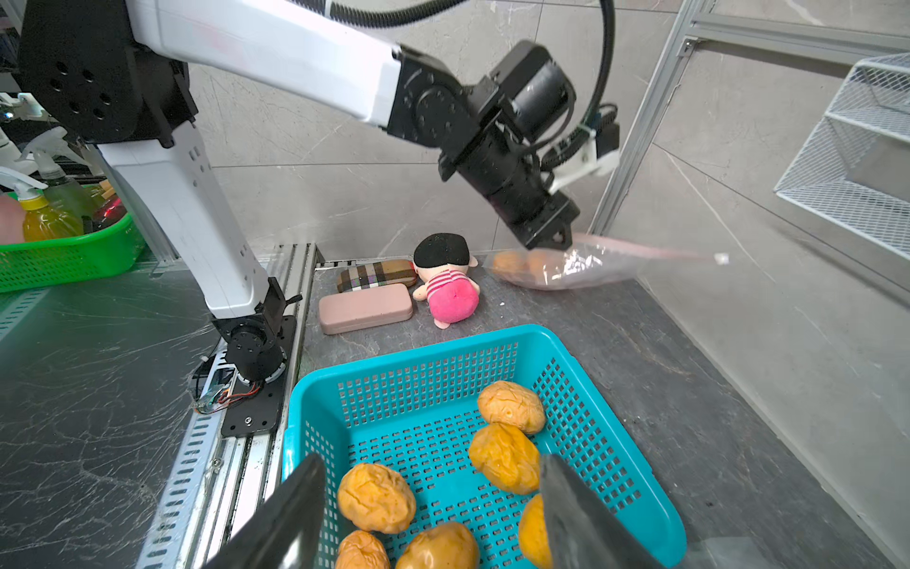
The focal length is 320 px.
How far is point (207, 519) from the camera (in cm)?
36.4
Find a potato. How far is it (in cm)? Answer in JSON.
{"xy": [377, 502], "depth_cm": 33.1}
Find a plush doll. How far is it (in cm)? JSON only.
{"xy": [443, 257], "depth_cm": 60.9}
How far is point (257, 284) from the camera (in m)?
0.40
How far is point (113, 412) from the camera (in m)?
0.44
